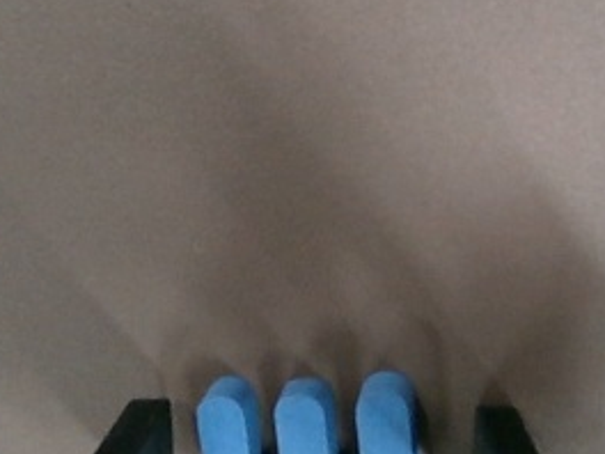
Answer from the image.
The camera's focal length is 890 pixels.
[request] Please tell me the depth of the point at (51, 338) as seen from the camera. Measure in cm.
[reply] 16.3 cm.
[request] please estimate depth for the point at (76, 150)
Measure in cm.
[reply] 15.1 cm.
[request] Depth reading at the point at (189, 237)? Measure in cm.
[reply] 15.2 cm.
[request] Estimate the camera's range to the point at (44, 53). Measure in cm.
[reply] 14.7 cm.
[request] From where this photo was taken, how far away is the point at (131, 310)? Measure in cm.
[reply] 15.8 cm.
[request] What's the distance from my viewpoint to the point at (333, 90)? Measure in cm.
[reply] 14.0 cm.
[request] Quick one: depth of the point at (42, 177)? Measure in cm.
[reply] 15.4 cm.
